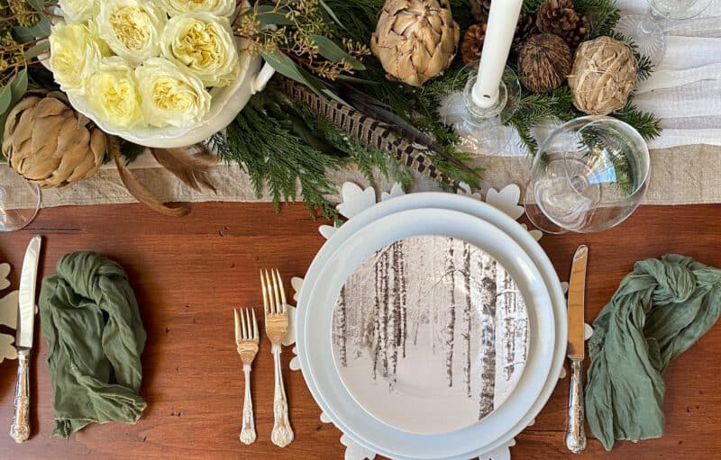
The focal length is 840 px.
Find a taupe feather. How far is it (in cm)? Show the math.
Position in the image: (366, 130)
Edge pixels: (276, 80), (460, 186)
Apparent size = sqrt((460 - 276)**2 + (186 - 80)**2) = 212 px
Real size ~ 24.1 cm
Depth = focal length * real size / apparent size = 840 * 24.1 / 212 = 95.5 cm
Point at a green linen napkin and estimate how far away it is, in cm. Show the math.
Position in the image: (92, 342)
Edge pixels: (85, 252), (97, 421)
Apparent size = sqrt((97 - 85)**2 + (421 - 252)**2) = 169 px
Real size ~ 20.0 cm
Depth = focal length * real size / apparent size = 840 * 20.0 / 169 = 99.4 cm
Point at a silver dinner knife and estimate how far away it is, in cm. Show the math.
Position in the image: (24, 340)
Edge pixels: (19, 441), (33, 238)
Apparent size = sqrt((33 - 19)**2 + (441 - 238)**2) = 203 px
Real size ~ 24.6 cm
Depth = focal length * real size / apparent size = 840 * 24.6 / 203 = 101.8 cm
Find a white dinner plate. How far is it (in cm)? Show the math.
Position in the image: (431, 333)
Edge pixels: (386, 423), (465, 214)
Apparent size = sqrt((465 - 386)**2 + (423 - 214)**2) = 223 px
Real size ~ 25.4 cm
Depth = focal length * real size / apparent size = 840 * 25.4 / 223 = 95.7 cm
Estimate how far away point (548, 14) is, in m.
0.944
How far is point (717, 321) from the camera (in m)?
0.990
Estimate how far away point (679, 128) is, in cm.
99.6
